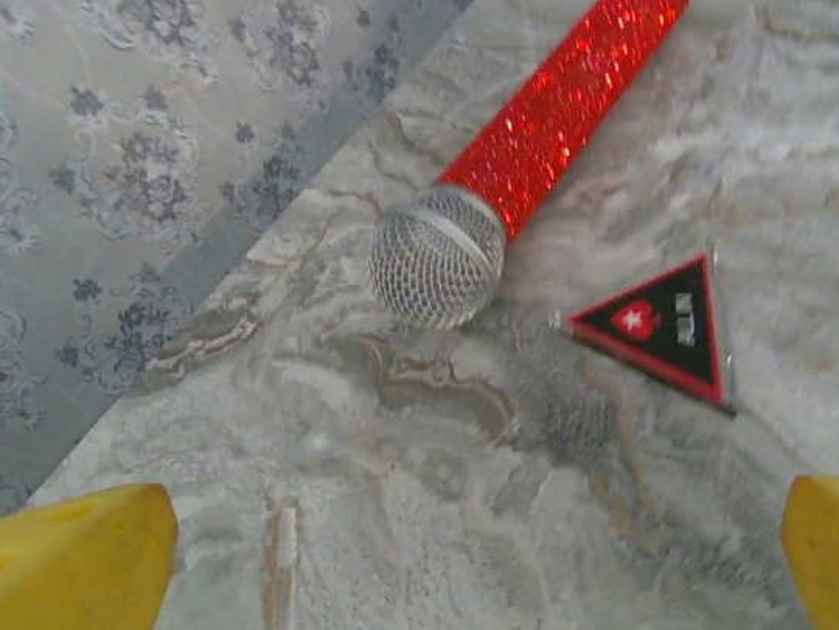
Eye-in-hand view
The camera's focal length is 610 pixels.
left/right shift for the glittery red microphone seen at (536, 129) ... Right 2.5 cm
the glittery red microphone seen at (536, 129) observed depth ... 24.7 cm
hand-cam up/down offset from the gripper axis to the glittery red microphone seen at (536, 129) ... Up 2.2 cm
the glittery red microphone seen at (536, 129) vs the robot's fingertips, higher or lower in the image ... Higher
